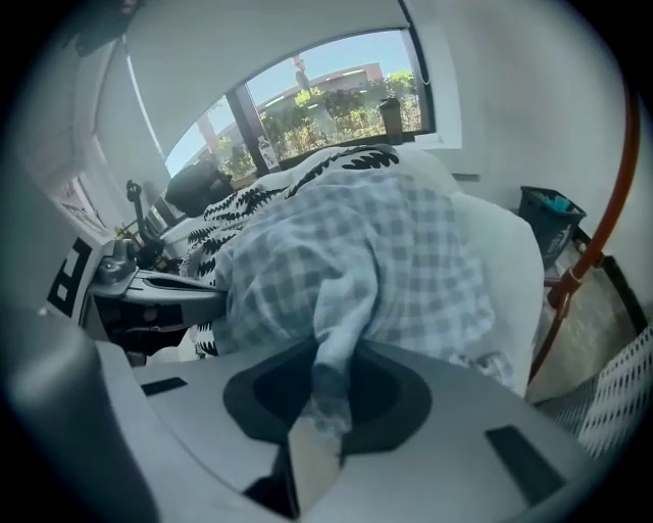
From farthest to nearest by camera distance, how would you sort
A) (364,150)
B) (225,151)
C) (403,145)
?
(225,151), (403,145), (364,150)

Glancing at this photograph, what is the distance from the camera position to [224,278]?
146 mm

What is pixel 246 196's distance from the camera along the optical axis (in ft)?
1.310

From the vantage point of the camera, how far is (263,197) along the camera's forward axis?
0.411 metres

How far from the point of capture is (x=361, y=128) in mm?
618

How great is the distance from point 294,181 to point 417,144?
0.504 meters

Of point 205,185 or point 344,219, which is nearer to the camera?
point 344,219

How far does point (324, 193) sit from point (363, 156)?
14.7cm

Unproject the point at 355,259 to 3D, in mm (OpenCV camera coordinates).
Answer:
(19, 0, 114)

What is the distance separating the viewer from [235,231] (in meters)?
0.367

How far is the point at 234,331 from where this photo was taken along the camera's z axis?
0.127 m

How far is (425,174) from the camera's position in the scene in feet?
0.802

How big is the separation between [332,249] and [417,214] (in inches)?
3.67

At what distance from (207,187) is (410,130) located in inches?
42.94

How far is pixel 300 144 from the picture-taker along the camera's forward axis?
2.393 ft

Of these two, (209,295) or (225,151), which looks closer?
(209,295)

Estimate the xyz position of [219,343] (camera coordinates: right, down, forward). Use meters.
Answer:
(-0.118, 0.088, 0.131)
